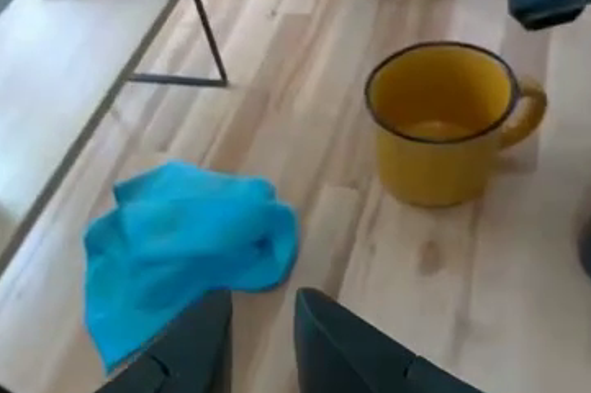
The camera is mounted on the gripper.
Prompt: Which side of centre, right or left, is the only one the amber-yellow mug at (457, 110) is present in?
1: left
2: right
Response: 2

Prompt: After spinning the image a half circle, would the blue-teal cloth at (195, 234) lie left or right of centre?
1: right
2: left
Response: 1

